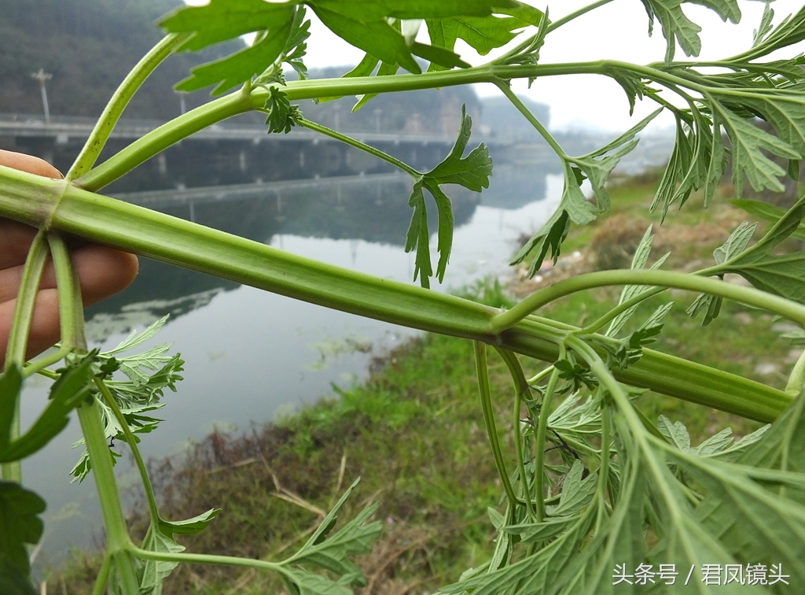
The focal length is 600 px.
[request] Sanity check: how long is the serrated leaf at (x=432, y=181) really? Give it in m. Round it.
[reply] about 0.05m
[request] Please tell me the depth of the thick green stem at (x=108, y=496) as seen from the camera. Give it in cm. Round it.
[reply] about 15cm
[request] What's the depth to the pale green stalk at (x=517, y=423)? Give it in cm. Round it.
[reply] about 18cm
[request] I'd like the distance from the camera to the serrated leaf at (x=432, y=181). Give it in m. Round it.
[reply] about 0.19m
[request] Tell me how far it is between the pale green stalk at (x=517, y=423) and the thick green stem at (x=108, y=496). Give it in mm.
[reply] about 115mm
